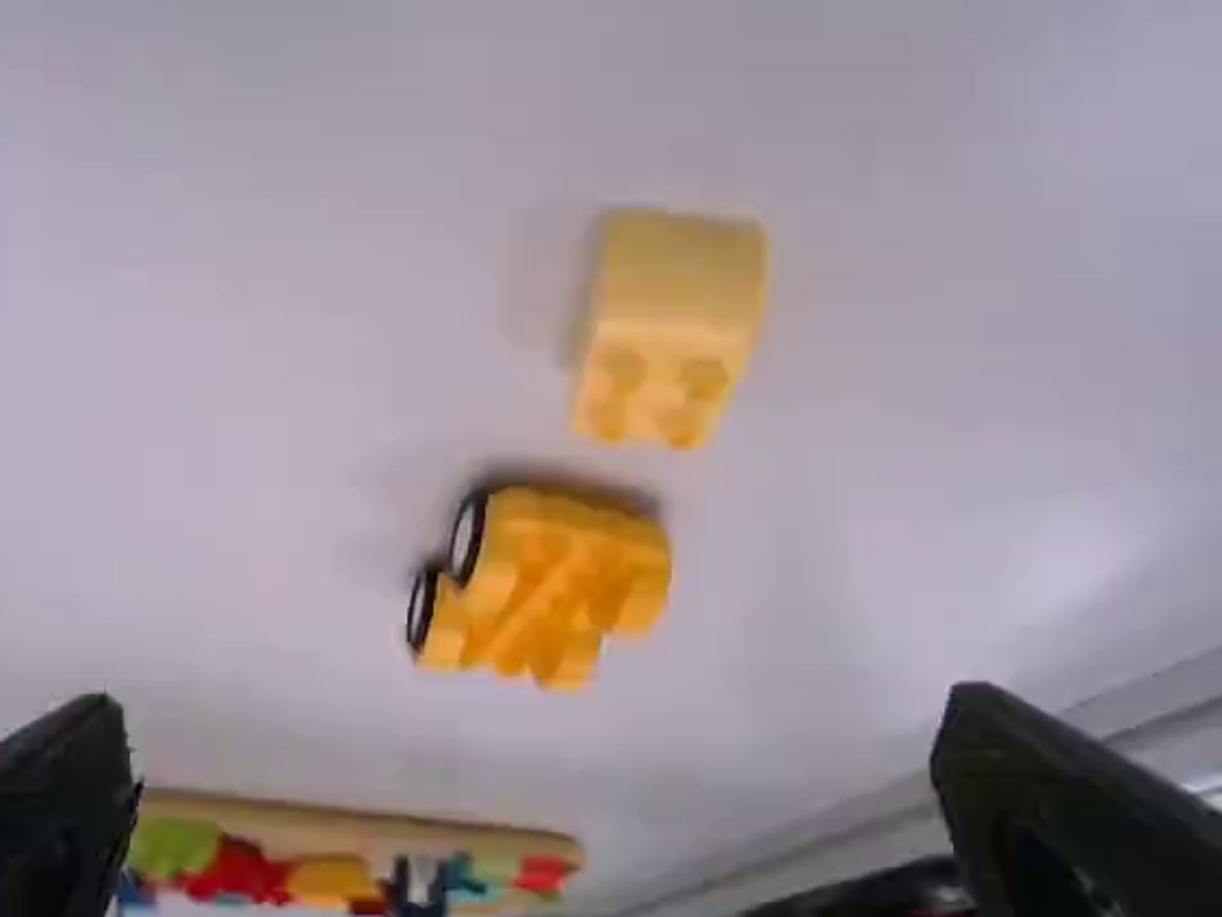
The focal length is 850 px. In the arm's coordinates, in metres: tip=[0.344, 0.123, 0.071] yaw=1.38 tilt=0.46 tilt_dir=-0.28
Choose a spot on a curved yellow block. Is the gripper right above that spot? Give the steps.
Curved yellow block: at (674, 295)
Where the gripper would land: (560, 154)
Gap right in the image ~ 0.024 m
Gap up in the image ~ -0.022 m
Image right, in the arm's axes = (cos(yaw), sin(yaw)) = (cos(1.38), sin(1.38)) = (0.190, 0.982)
Image up, in the arm's axes = (-sin(yaw), cos(yaw)) = (-0.982, 0.190)
Move = gap right * image right + gap up * image up = 0.024 * (0.190, 0.982) + (-0.022) * (-0.982, 0.190) = (0.026, 0.019) m
Target = tip + move = (0.344, 0.123) + (0.026, 0.019) = (0.370, 0.142) m
Length of the move = sqrt(0.026**2 + 0.019**2) = 0.032 m
Lined up (within 0.02 m)? 0.032 >= 0.02, so no
